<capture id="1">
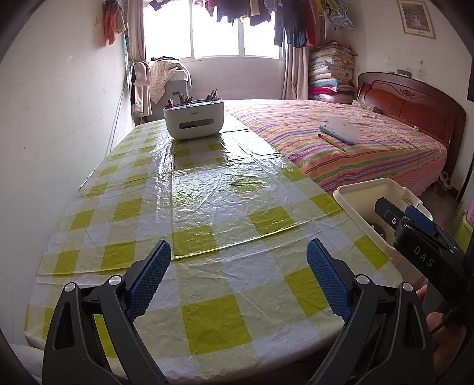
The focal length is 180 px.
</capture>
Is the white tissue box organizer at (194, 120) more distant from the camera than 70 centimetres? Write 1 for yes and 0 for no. 0
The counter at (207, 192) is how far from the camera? 32.2 centimetres.
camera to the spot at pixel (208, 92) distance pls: 243.1 centimetres.
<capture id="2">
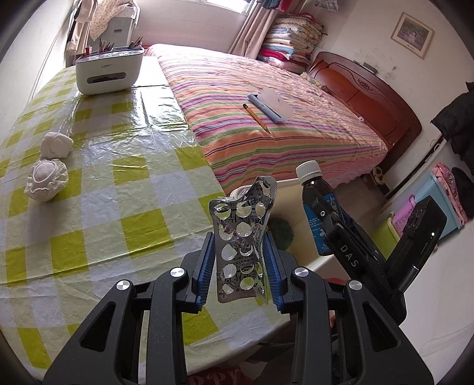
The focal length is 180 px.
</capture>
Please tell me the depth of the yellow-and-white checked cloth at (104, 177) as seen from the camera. 21.9 centimetres.
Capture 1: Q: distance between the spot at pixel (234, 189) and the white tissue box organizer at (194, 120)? 32.7 centimetres.
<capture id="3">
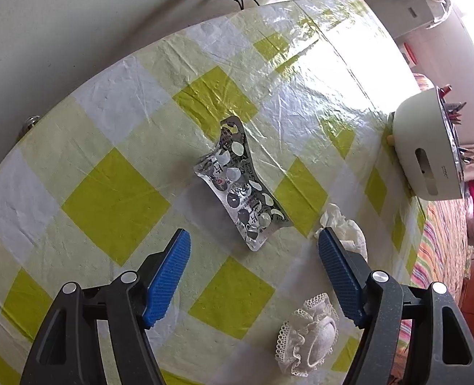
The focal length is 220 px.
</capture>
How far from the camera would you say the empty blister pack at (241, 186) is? 16.8 centimetres.
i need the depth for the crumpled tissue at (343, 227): 19.7 centimetres.
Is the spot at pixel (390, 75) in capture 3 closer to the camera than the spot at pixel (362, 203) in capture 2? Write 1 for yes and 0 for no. 1
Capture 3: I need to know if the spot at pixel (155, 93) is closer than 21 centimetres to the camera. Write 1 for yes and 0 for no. 1
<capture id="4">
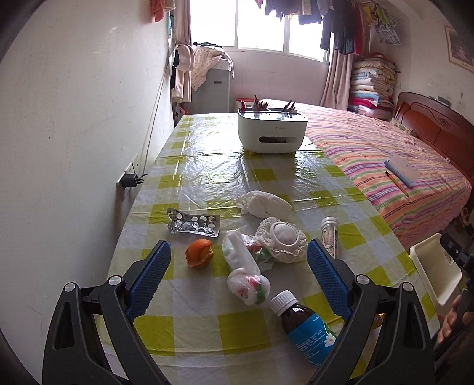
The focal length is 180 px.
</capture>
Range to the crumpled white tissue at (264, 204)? 31.6 centimetres.
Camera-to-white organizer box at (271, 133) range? 47.3 centimetres.
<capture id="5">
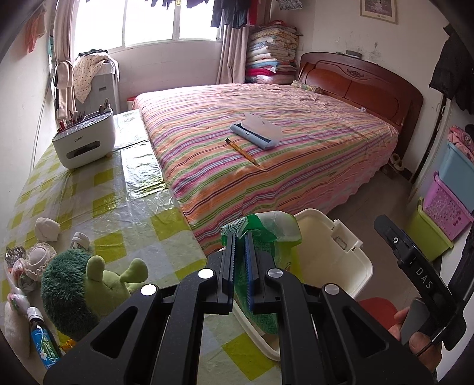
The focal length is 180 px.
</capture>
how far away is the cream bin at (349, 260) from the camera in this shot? 26.0 centimetres.
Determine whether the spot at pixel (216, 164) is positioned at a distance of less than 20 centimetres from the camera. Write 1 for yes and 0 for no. 0
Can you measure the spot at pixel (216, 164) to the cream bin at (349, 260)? 33.1 centimetres.
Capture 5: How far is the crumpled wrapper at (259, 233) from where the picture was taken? 13.1 centimetres.
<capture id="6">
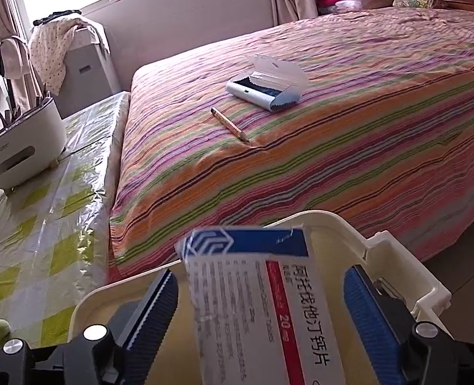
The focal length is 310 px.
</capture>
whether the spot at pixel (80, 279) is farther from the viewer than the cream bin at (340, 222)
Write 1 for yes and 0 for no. 1
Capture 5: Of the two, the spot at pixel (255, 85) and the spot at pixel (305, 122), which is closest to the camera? The spot at pixel (305, 122).
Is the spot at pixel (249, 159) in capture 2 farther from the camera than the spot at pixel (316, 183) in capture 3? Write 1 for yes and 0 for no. 1
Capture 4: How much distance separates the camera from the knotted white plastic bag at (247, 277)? 18.1 centimetres.
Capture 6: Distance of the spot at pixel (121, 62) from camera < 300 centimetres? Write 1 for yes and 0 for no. 1
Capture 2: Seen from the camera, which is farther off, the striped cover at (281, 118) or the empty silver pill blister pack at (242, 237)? The striped cover.
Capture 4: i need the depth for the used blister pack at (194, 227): 30.1 centimetres.
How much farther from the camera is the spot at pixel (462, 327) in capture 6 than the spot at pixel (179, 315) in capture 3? 32.0 centimetres.
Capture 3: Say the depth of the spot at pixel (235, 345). 15.8 centimetres.
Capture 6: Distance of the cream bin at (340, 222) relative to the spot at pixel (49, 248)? 30.4 centimetres.
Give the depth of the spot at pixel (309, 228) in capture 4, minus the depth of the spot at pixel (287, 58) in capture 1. -192.8 centimetres.
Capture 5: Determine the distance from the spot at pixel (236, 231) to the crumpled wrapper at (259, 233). 1.8 centimetres.
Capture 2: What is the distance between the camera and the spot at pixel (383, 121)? 142.7 centimetres.
